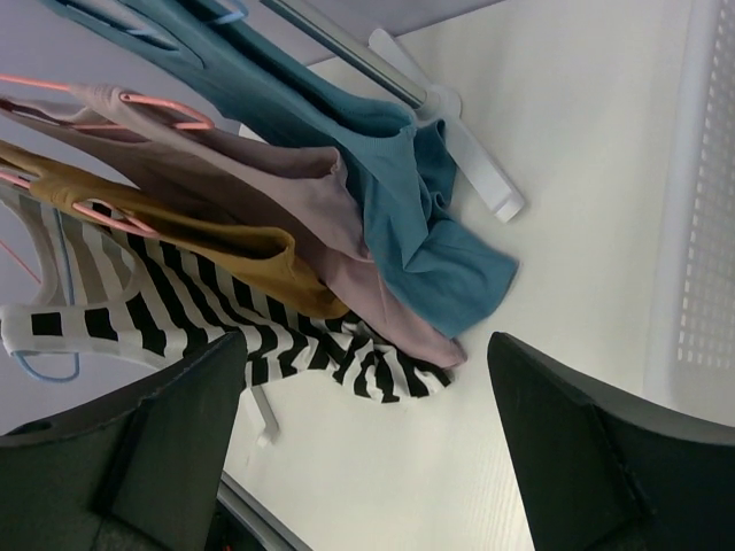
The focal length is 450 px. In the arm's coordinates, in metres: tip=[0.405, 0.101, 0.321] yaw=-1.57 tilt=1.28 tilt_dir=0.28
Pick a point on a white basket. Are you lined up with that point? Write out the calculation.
White basket: at (690, 370)
Where the gripper would land if lowered vertically: (621, 385)
Gap right in the picture: about 0.059 m
Gap up in the picture: about 0.002 m
Picture right, in the arm's axes = (cos(yaw), sin(yaw)) = (cos(-1.57), sin(-1.57)) = (0.001, -1.000)
Picture up, in the arm's axes = (-sin(yaw), cos(yaw)) = (1.000, 0.001)
Move = gap right * picture right + gap up * picture up = 0.059 * (0.001, -1.000) + 0.002 * (1.000, 0.001) = (0.002, -0.059) m
Goal = tip + move = (0.405, 0.101) + (0.002, -0.059) = (0.407, 0.042) m
Distance to move = sqrt(0.002^2 + (-0.059)^2) = 0.059 m
Lined up (within 0.02 m)? 0.059 >= 0.02, so no
